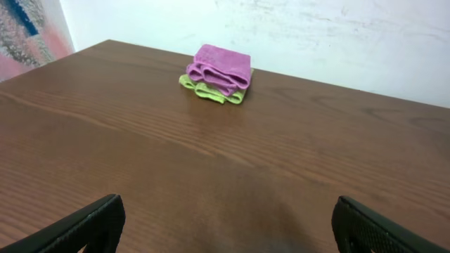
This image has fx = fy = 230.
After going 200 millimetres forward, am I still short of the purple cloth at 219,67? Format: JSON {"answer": true}
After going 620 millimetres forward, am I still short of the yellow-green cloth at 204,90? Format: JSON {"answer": false}
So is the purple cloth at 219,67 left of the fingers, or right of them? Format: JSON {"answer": "left"}
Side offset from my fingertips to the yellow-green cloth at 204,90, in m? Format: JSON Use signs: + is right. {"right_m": -0.043}
